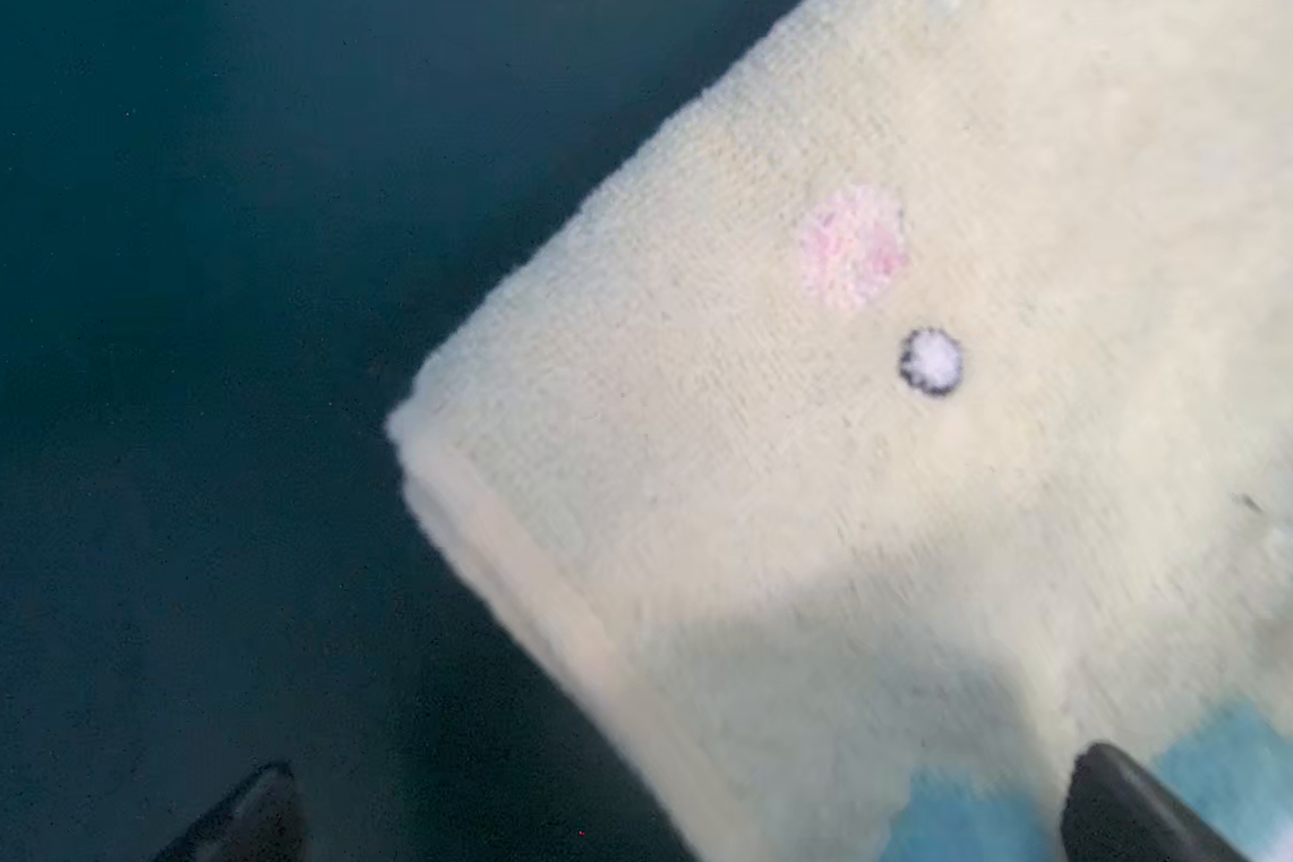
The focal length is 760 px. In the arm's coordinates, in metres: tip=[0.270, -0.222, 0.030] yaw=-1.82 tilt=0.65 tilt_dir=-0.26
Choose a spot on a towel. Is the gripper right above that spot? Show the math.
Towel: at (1180, 300)
Going straight down, the gripper lands at: (672, 764)
Error right in the image ≈ 0.073 m
Error up in the image ≈ 0.058 m
Image right, in the arm's axes = (cos(yaw), sin(yaw)) = (cos(-1.82), sin(-1.82)) = (-0.247, -0.969)
Image up, in the arm's axes = (-sin(yaw), cos(yaw)) = (0.969, -0.247)
Move = error right · image right + error up · image up = 0.073 · (-0.247, -0.969) + 0.058 · (0.969, -0.247) = (0.038, -0.085) m
New position = tip + move = (0.270, -0.222) + (0.038, -0.085) = (0.308, -0.307) m
Distance to move = √(0.038² + (-0.085)²) = 0.093 m
Lined up (within 0.02 m)? 0.093 ≥ 0.02, so no
